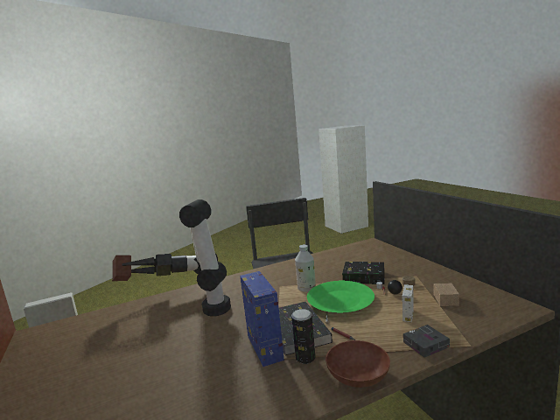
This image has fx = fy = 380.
For the plate @ column 340, row 297 versus the box @ column 408, row 303, closer to the camera is the box.
For pixel column 149, row 324 versus pixel column 315, row 331, closer to the camera is pixel column 315, row 331.
For pixel column 377, row 255 versus the bottle @ column 304, row 269, closer to the camera is the bottle @ column 304, row 269.
For pixel column 556, row 264 versus pixel column 420, row 368, closer to the camera is pixel column 420, row 368.
For pixel column 405, row 294 versus pixel column 356, row 276, closer to the camera is pixel column 405, row 294.
A straight line from the box @ column 408, row 303 to the plate @ column 340, row 297 would be 10 in long.
